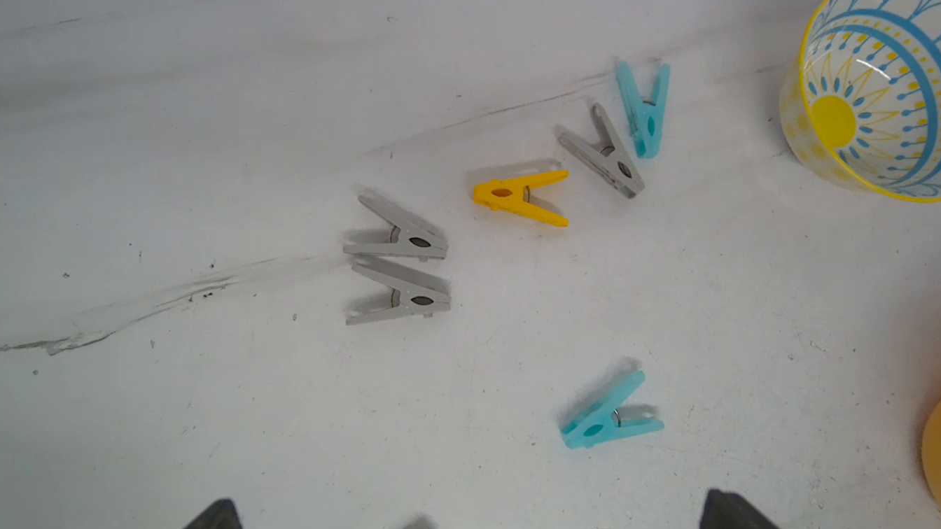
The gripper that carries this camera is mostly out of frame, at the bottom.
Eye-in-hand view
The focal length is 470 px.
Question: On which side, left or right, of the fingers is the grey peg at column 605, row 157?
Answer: right

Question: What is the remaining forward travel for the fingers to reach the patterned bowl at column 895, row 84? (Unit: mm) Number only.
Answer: 240

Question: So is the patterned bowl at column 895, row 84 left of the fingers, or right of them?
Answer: right

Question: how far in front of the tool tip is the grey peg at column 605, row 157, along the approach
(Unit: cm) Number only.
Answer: 20.8

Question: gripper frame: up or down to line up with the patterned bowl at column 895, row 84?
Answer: up

